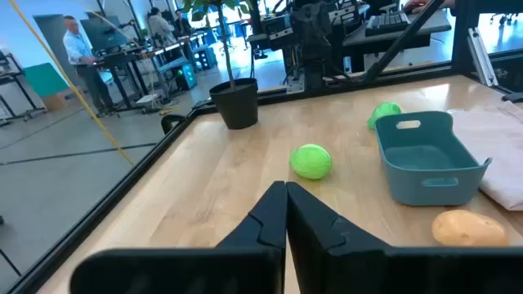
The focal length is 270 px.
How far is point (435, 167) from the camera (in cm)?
36.5
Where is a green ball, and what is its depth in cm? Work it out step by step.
Pixel: (311, 162)
Edges: (294, 170), (328, 153)
Apparent span = √((328 − 294)² + (170 − 153)²) = 38 px
Real span ≈ 5.8 cm
Distance from the camera = focal length × real span ÷ apparent span = 270 × 5.8 ÷ 38 = 41.2 cm
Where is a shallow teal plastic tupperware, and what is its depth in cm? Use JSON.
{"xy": [435, 172], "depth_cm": 28.0}
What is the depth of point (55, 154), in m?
3.536
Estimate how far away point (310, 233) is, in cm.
7.1
